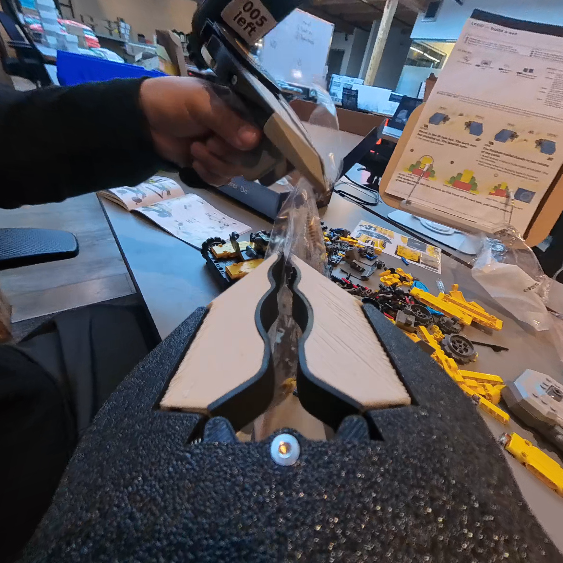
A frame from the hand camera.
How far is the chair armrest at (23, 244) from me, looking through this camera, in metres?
It's 0.387m away.
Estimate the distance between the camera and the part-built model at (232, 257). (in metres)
0.365m.
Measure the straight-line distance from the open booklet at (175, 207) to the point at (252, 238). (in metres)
It comes to 0.223m.
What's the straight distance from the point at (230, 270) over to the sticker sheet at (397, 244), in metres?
About 0.404m apart.
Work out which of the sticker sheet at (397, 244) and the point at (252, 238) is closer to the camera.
Looks like the point at (252, 238).
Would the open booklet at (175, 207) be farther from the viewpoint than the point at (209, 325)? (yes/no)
Yes.
